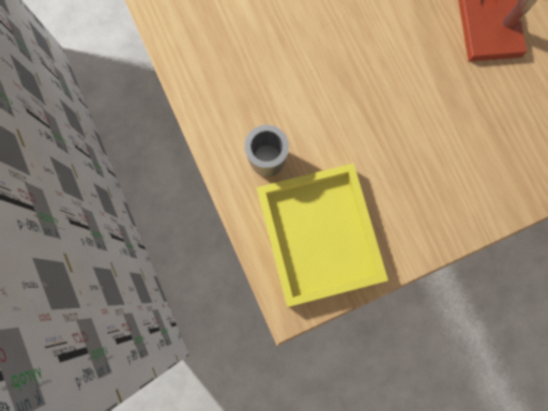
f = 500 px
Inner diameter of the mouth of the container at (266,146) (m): 0.023 m
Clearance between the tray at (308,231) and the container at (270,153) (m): 0.008 m
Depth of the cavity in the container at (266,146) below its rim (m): 0.031 m
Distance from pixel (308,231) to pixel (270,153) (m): 0.068 m
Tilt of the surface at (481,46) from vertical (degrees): 90 deg
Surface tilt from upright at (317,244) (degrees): 90 deg
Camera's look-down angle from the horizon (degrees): 80 deg
